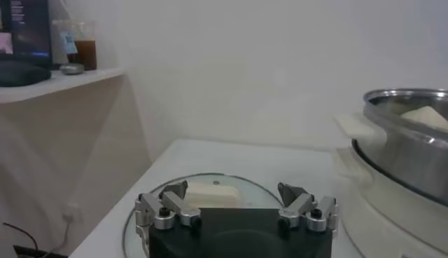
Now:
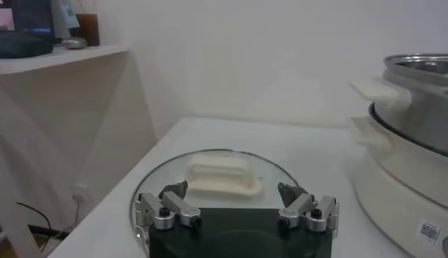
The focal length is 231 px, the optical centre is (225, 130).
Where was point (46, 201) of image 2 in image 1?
[34, 221]
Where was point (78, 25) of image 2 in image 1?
[76, 51]
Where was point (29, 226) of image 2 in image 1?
[15, 247]
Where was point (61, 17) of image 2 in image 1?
[59, 44]
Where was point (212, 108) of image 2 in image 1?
[205, 130]
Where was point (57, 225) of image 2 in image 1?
[44, 246]
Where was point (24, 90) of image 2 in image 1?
[18, 110]
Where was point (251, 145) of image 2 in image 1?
[243, 169]
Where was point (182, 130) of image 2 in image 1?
[175, 153]
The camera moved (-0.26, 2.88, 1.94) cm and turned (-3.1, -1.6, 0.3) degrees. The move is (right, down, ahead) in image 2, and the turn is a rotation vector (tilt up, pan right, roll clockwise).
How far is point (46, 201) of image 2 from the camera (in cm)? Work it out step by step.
In image 1: (34, 221)
Lens distortion: small
Without the rotation = (34, 221) rotated by (3.1, 1.6, -0.3) degrees = (49, 206)
Disparity in y = 206 - 201 = 5 px, too small to triangulate
Depth: about 105.2 cm
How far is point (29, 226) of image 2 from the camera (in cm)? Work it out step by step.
In image 1: (15, 247)
Lens distortion: small
Without the rotation = (15, 247) rotated by (3.1, 1.6, -0.3) degrees = (32, 230)
Disparity in y = 230 - 226 = 4 px, too small to triangulate
Depth: about 115.4 cm
